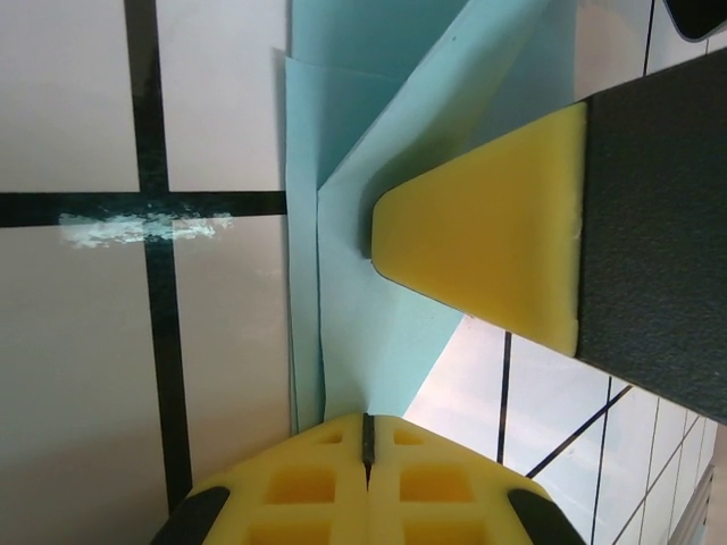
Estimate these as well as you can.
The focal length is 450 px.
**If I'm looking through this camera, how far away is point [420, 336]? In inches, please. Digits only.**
4.2

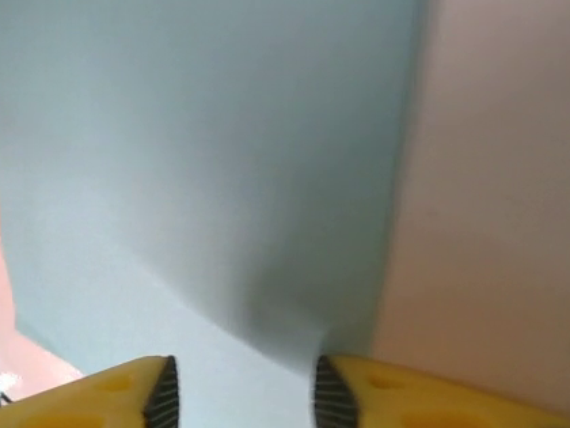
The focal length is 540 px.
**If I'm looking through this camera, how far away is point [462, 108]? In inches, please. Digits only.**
2.6

